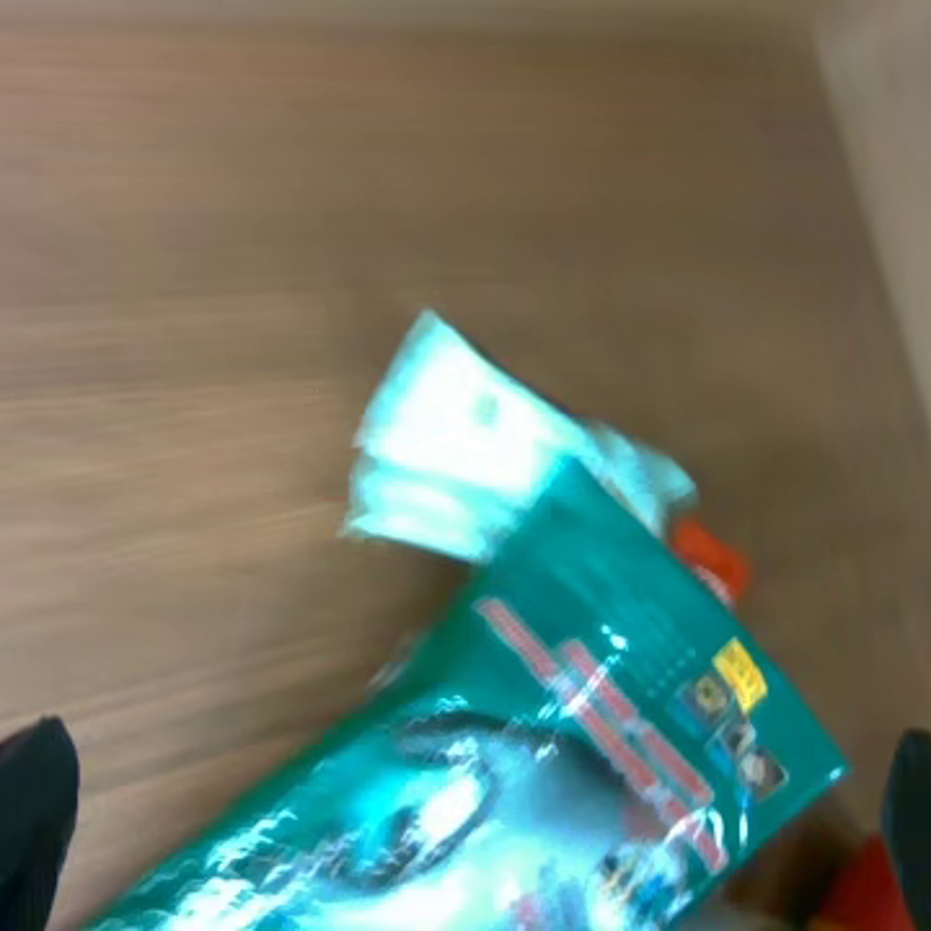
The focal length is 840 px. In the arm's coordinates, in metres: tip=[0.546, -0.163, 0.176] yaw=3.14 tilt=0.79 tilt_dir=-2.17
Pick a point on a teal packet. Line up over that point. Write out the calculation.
Teal packet: at (583, 751)
Going straight down, the gripper lands at: (181, 681)
Offset right in the picture ≈ 0.108 m
Offset up in the picture ≈ -0.020 m
Picture right, in the arm's axes = (cos(yaw), sin(yaw)) = (cos(3.14), sin(3.14)) = (-1.000, 0.002)
Picture up, in the arm's axes = (-sin(yaw), cos(yaw)) = (-0.002, -1.000)
Move = offset right · picture right + offset up · picture up = 0.108 · (-1.000, 0.002) + (-0.020) · (-0.002, -1.000) = (-0.108, 0.020) m
New position = tip + move = (0.546, -0.163) + (-0.108, 0.020) = (0.438, -0.143) m
Length of the move = √((-0.108)² + 0.020²) = 0.110 m
Already lined up (within 0.02 m)? 0.110 ≥ 0.02, so no
